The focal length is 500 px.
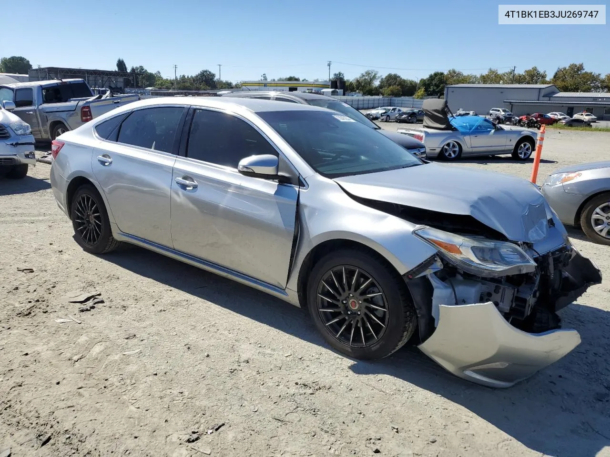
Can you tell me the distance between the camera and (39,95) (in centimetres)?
1395

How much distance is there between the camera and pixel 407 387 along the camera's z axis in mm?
3115

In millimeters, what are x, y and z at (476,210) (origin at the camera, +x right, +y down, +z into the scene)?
(1035, -108, 3014)

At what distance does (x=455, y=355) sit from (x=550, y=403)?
2.19ft

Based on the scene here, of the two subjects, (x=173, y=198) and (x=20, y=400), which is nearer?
(x=20, y=400)

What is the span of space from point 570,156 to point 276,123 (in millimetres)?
16824

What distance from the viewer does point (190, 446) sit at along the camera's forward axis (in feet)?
8.31

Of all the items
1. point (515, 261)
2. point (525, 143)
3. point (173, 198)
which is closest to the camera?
point (515, 261)

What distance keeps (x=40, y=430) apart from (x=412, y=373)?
2199 mm

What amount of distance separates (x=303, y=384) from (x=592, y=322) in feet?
8.32

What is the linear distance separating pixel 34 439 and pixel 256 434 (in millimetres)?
1139

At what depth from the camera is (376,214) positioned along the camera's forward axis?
10.4 feet

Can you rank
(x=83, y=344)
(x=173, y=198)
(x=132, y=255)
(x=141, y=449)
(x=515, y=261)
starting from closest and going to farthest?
(x=141, y=449) < (x=515, y=261) < (x=83, y=344) < (x=173, y=198) < (x=132, y=255)

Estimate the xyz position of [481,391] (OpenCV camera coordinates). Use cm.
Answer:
(110, 101, 310)

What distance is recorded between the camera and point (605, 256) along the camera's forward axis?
229 inches

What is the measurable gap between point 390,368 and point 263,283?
3.68 feet

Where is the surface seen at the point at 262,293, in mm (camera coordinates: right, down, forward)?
(-383, 579, 4484)

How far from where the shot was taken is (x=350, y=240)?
324 cm

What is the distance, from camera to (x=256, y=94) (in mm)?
10266

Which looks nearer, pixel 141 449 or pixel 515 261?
pixel 141 449

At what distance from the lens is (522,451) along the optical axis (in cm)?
259

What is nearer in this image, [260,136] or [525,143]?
[260,136]

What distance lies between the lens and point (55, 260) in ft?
17.1
